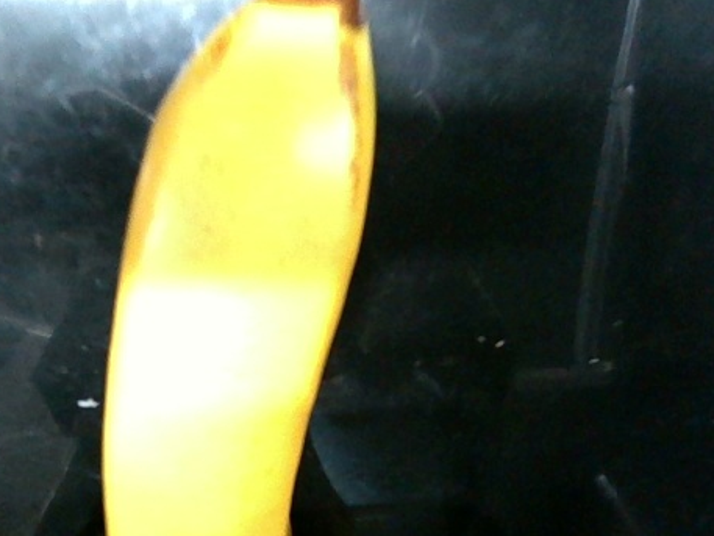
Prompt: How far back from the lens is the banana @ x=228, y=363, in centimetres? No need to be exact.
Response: Roughly 10 cm.

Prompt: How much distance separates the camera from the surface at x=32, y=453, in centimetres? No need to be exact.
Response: The camera is 13 cm from the surface at x=32, y=453.

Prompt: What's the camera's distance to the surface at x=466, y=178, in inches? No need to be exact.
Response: Estimated at 5 in.

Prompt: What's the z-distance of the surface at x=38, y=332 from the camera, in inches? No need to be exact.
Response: Its depth is about 5 in.

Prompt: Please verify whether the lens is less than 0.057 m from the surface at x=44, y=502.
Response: no

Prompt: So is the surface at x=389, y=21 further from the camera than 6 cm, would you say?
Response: yes

